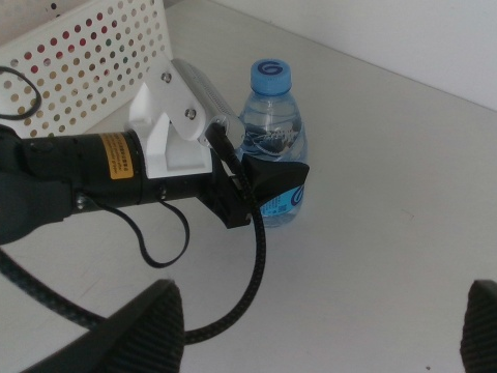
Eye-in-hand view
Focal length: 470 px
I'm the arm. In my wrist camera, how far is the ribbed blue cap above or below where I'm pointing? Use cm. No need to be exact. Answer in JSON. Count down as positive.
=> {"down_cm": -3}
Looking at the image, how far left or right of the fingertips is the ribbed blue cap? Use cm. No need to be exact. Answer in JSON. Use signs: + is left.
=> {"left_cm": 3}
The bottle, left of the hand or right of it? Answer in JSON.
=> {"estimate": "left"}
